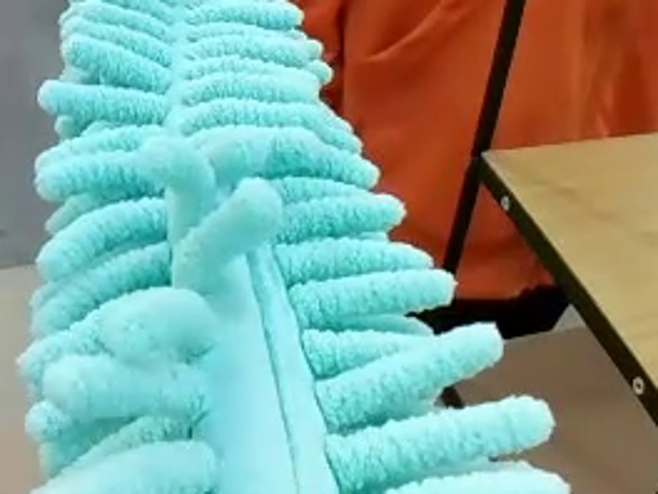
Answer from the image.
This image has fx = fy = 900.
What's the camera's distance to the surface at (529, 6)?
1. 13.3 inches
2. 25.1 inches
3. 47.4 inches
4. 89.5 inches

2

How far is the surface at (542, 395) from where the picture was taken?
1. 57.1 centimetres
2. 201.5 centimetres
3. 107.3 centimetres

1

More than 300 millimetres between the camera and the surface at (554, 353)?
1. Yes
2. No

1

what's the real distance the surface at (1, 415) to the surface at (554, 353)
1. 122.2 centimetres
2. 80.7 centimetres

1

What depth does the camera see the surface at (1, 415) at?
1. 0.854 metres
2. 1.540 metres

2

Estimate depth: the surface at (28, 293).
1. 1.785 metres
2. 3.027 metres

1

